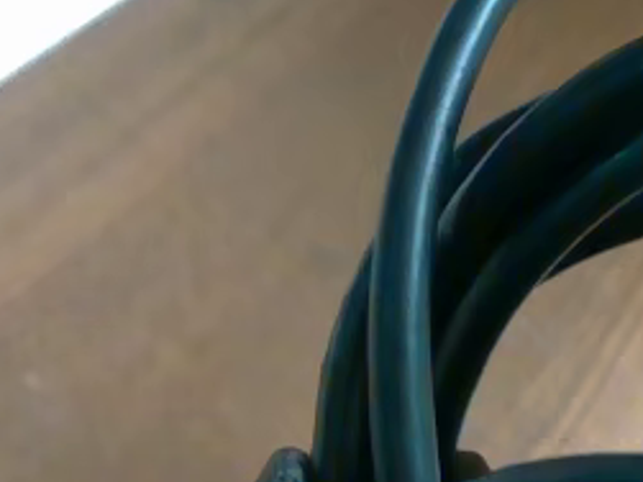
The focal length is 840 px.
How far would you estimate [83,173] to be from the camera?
1.661ft

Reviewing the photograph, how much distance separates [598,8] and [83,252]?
1.273 ft

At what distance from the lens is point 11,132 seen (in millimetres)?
531

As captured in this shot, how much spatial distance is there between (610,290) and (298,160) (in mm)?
196

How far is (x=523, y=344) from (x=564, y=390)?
0.102 ft

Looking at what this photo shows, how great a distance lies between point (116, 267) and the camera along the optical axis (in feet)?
1.511

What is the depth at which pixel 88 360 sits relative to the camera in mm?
426

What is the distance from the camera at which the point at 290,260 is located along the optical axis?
0.457 metres

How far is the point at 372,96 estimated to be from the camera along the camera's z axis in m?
0.535

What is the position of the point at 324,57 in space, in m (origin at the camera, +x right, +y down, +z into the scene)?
(0.003, -0.124, 0.562)

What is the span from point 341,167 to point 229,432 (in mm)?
175

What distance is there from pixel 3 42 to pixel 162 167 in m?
0.147

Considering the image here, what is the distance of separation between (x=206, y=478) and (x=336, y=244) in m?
0.143

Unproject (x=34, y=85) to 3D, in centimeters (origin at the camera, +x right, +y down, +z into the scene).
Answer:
(-18.6, -10.2, 55.7)

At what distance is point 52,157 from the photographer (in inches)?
20.28

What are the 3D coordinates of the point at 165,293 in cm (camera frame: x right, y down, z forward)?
(-8.1, 2.7, 44.7)

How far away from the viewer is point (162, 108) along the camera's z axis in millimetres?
536

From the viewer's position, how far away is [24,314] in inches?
17.52
